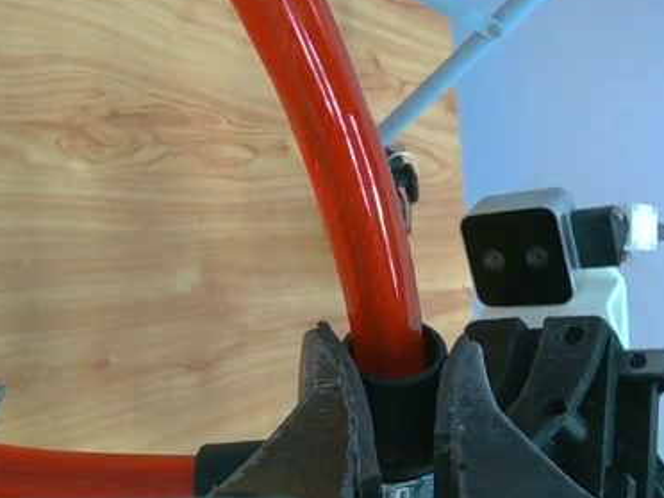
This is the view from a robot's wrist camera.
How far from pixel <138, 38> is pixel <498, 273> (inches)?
8 inches
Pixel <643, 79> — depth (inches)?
26 inches
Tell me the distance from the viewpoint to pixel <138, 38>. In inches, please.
15 inches
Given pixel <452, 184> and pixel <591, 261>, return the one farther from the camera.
pixel <452, 184>
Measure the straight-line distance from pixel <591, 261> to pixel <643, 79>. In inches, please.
18 inches
